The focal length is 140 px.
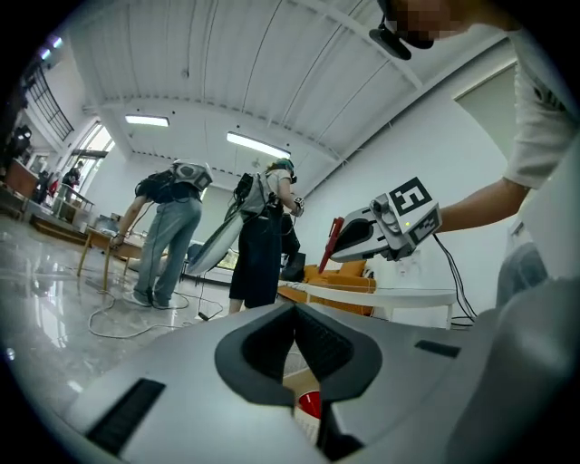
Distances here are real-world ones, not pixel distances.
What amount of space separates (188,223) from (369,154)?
2665mm

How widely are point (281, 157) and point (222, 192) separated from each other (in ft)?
7.095

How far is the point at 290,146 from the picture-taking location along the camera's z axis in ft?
8.177

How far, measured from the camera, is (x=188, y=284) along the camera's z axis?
2147 millimetres

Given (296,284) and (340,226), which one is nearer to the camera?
(340,226)

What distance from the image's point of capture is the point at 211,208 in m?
3.353

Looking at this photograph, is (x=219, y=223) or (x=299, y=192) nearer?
(x=219, y=223)

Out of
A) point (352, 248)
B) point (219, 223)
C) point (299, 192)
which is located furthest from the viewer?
point (299, 192)

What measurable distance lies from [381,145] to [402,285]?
204.1cm

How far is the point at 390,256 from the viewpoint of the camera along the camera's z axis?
22.5cm

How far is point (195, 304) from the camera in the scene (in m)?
1.218

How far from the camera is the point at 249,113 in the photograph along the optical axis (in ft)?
6.086

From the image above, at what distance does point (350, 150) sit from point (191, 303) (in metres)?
3.283

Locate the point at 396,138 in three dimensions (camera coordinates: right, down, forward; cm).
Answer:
(147.1, -137.0, 145.2)

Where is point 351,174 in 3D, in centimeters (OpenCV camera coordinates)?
(105.8, -109.2, 229.9)

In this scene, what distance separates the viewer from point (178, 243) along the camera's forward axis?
100.4cm

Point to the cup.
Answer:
(310, 404)

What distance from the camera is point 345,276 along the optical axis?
1.264 meters
